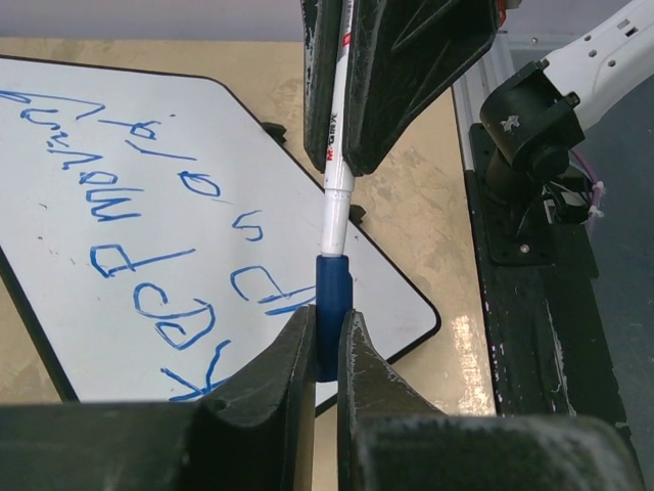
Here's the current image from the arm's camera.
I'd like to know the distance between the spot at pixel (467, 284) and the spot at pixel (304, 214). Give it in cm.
Roughly 18 centimeters.
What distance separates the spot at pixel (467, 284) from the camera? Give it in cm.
45 centimeters.
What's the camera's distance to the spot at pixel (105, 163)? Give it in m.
Close to 0.37 meters.
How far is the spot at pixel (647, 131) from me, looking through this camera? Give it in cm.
Depth: 53 centimeters.
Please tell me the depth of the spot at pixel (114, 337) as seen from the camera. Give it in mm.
261 millimeters or so.
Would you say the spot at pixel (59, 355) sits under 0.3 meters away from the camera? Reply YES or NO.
YES
